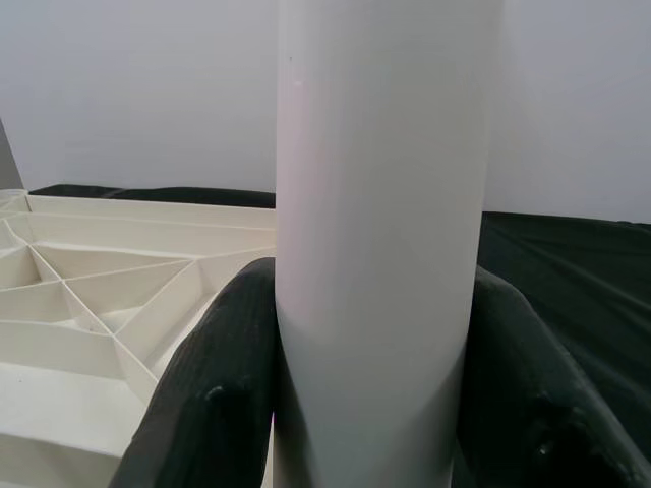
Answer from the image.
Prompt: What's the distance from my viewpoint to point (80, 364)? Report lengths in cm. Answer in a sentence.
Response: From the viewpoint of this photo, point (80, 364) is 24.4 cm away.

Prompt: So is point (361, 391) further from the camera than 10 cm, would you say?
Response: no

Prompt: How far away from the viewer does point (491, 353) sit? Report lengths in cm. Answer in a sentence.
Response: In this image, the depth of point (491, 353) is roughly 6.4 cm.

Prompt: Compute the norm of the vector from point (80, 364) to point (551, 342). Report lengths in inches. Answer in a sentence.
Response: The actual distance between point (80, 364) and point (551, 342) is close to 10.4 in.

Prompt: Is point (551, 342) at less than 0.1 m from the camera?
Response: yes

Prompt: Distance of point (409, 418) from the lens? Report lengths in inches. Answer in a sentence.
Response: In camera coordinates, point (409, 418) has a depth of 2.6 in.

